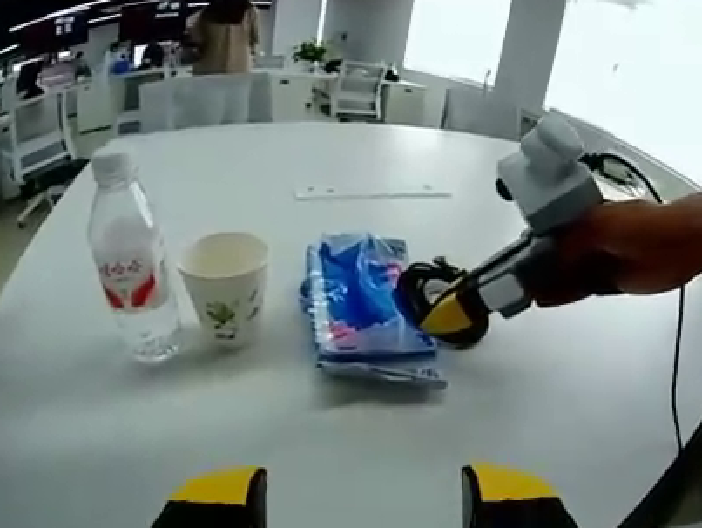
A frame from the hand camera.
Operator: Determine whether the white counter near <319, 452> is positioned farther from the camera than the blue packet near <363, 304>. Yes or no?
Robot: no
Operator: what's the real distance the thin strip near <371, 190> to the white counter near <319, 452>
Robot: I'd say 48 centimetres.
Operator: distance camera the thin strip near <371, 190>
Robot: Approximately 63 centimetres.
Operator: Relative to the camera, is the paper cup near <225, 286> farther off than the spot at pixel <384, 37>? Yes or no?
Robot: no
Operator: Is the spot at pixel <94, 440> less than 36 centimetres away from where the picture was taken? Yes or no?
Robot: yes
